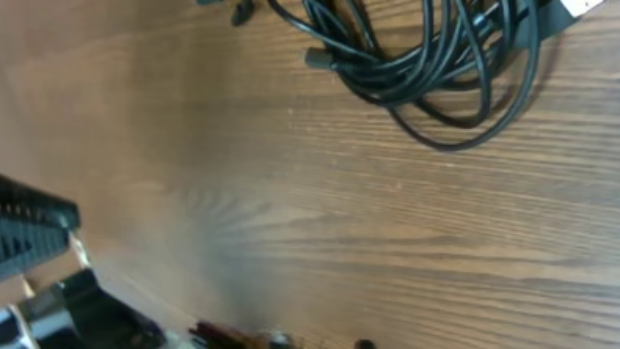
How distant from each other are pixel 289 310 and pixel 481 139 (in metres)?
0.299

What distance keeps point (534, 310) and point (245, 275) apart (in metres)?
0.308

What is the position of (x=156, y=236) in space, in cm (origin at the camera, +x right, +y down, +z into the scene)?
(-19.5, 7.9, 66.0)

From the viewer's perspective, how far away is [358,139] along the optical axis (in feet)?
1.061

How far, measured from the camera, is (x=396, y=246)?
33.8 cm

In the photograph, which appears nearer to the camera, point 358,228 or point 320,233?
point 358,228

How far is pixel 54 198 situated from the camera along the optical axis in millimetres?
270

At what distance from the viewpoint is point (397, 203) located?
32.1 centimetres

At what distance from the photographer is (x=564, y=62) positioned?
0.213 metres

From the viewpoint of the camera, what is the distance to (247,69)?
0.380 meters

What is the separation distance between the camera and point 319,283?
0.425m

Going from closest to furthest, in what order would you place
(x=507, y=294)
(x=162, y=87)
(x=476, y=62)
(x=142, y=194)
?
(x=476, y=62) < (x=507, y=294) < (x=162, y=87) < (x=142, y=194)

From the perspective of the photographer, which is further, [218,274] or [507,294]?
[218,274]

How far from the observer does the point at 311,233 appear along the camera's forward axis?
404 mm

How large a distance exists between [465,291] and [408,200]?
6.6 cm

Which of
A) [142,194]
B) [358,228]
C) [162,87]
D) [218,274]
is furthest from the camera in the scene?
[142,194]

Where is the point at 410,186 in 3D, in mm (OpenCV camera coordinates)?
(61, 7, 307)

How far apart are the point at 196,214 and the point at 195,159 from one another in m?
0.074

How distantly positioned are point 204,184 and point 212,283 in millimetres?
141

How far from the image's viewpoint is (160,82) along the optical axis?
48.6cm

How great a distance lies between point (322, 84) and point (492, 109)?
117 mm

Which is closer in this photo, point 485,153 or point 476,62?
point 476,62

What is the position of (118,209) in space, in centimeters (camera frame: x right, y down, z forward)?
(-26.6, 5.0, 72.4)
